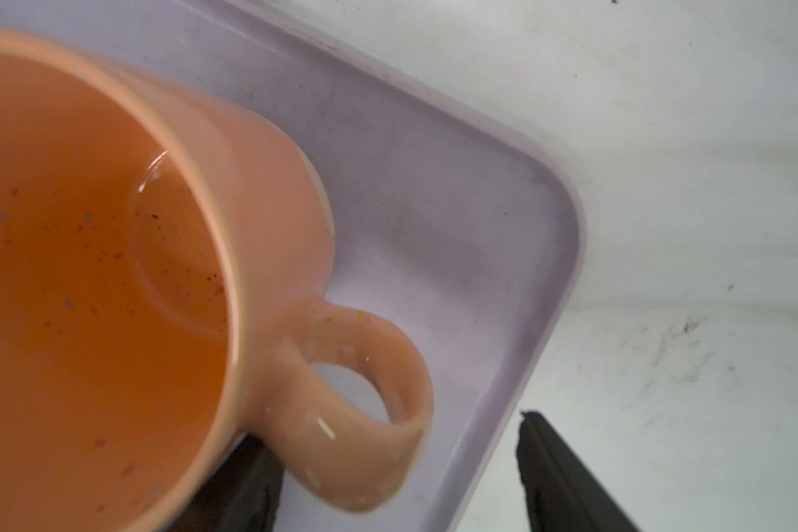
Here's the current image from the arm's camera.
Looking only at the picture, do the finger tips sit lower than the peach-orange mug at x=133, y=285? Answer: yes
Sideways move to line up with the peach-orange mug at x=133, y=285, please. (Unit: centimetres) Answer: left by 9.9 centimetres
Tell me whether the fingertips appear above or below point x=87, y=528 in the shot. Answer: above
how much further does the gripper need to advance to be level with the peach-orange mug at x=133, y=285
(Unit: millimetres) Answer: ~57 millimetres
